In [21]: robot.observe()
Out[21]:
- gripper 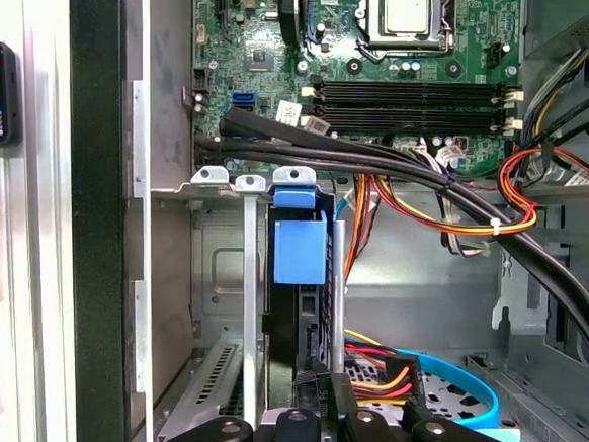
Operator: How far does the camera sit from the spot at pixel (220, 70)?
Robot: About 0.300 meters.
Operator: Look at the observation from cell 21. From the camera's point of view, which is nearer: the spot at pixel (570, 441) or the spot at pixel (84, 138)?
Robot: The spot at pixel (84, 138).
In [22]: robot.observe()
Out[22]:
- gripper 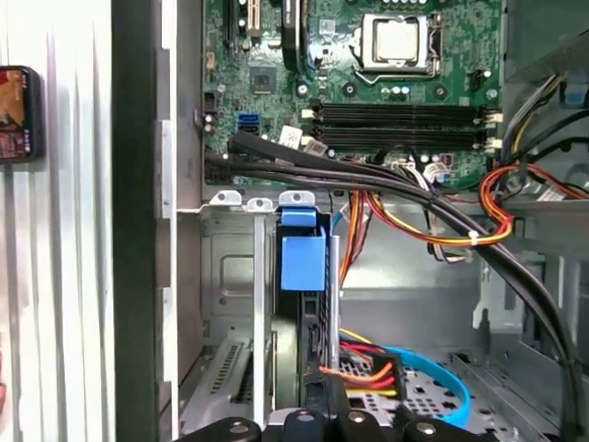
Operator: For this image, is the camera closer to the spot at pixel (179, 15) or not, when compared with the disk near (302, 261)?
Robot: No.
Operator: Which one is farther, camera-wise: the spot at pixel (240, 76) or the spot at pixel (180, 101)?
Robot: The spot at pixel (240, 76).
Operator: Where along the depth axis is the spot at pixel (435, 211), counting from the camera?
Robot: About 0.271 meters.
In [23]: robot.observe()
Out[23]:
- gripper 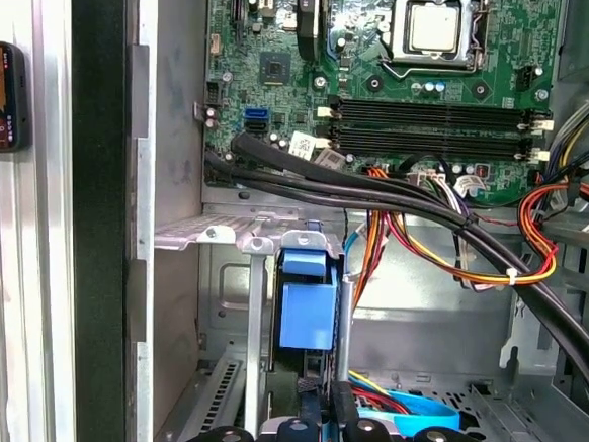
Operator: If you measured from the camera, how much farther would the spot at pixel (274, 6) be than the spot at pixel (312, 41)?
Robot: About 0.052 meters.
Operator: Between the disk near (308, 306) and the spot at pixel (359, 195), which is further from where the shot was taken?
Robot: The spot at pixel (359, 195).
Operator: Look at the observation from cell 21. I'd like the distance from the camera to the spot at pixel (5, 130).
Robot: About 0.306 meters.
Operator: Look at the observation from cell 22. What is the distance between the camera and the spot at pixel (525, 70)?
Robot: About 0.313 meters.
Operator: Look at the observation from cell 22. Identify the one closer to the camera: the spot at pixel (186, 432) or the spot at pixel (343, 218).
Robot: The spot at pixel (186, 432).
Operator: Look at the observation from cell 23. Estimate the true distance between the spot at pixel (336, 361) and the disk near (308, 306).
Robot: About 0.031 meters.
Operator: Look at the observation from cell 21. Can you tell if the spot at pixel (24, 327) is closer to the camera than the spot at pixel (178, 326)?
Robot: No.
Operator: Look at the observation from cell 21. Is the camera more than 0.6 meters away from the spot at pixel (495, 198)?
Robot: No.
